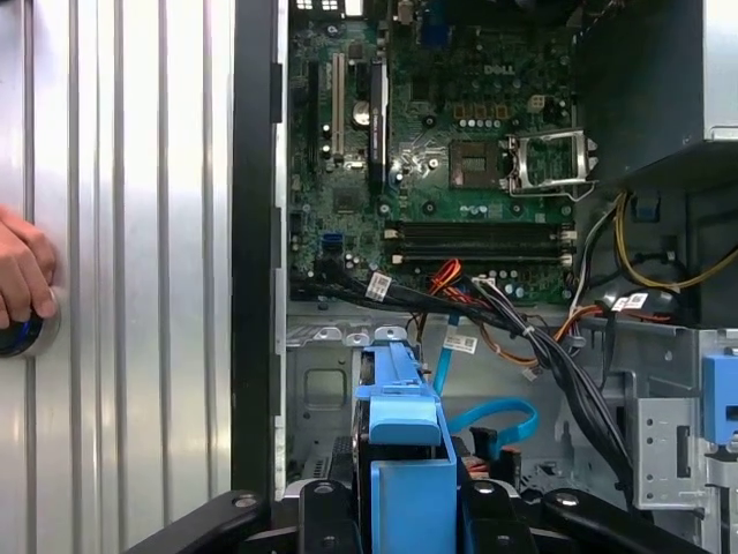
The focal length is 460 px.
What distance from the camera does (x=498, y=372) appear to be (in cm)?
40.7

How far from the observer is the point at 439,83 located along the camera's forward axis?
1.296 ft

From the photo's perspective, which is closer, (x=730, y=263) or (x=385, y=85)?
(x=385, y=85)

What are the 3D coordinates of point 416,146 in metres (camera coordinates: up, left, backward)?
(0.117, -0.043, -0.393)

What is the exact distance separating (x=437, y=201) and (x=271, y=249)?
19.8 cm

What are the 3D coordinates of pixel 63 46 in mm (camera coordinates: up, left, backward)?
(211, 271, -405)

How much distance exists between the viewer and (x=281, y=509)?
0.110 metres

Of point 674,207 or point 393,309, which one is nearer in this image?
point 393,309

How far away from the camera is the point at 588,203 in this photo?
404 millimetres

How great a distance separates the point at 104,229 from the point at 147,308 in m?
0.080

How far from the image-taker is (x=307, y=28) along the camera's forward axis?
15.47 inches

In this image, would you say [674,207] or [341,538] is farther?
[674,207]

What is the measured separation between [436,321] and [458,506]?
294 mm

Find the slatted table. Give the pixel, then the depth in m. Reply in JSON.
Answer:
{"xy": [128, 173], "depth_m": 0.404}

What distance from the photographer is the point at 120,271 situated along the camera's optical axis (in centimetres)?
40.3

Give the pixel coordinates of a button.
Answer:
(15, 334)

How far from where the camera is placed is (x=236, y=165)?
231mm

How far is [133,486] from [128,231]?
0.741 feet

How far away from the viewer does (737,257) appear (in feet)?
1.165
